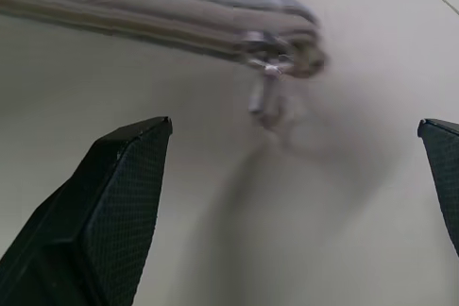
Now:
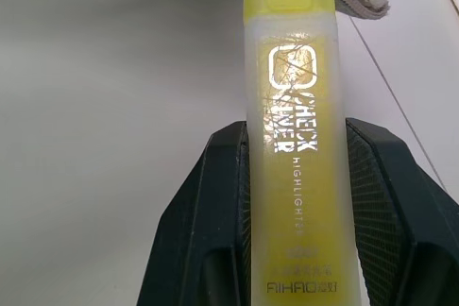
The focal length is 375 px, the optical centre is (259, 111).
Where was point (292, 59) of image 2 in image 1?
out of view
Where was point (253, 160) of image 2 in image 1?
moved
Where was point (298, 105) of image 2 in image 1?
out of view
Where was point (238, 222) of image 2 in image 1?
on the gripper
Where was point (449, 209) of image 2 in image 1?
on the gripper
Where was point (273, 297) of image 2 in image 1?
out of view
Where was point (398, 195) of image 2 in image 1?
on the gripper
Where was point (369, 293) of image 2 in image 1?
on the gripper
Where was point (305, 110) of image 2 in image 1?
out of view
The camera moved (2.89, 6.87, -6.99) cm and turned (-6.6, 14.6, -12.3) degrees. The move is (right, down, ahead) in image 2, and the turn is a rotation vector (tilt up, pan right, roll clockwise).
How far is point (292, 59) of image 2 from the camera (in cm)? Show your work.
Match in image 1: out of view, so can't triangulate
Estimated depth ≈ 8.9 cm
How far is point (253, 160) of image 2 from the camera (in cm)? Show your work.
Match in image 1: it moved, so can't triangulate
Estimated depth ≈ 8.4 cm
